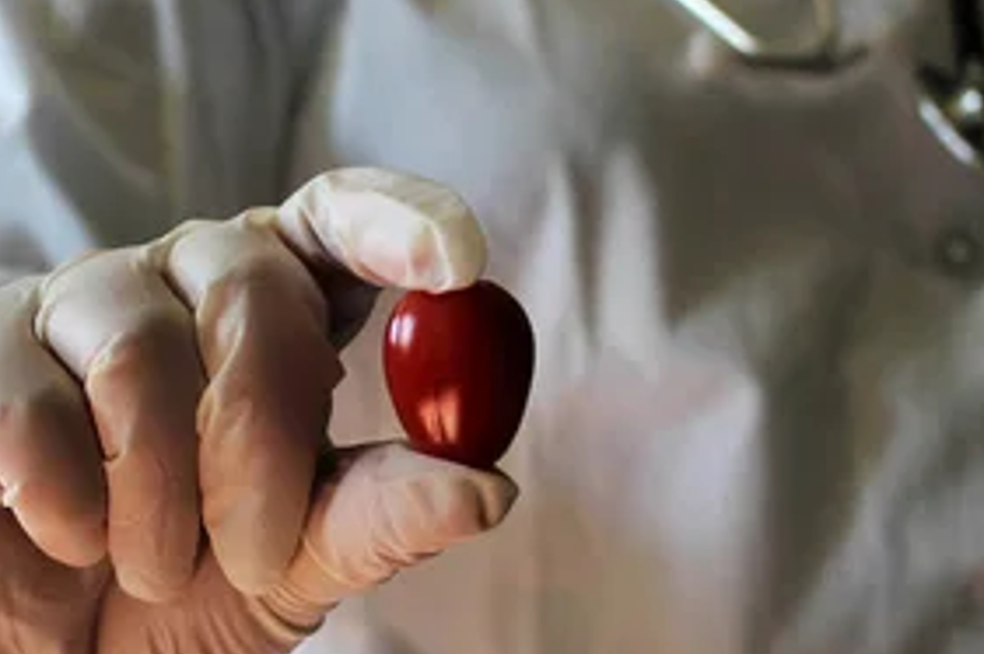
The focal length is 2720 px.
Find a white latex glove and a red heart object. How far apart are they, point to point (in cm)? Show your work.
White latex glove: pixel (145, 491), depth: about 45.7 cm
Red heart object: pixel (460, 372), depth: about 45.3 cm
Offset in the image plane: about 5.6 cm
Depth offset = 45.7 - 45.3 = 0.4 cm
Total distance = sqrt(offset in the image plane^2 + depth offset^2) = sqrt(5.6^2 + 0.4^2) = 5.6 cm
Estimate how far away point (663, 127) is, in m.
0.67
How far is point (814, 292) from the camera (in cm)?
66.6
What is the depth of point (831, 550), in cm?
65.4
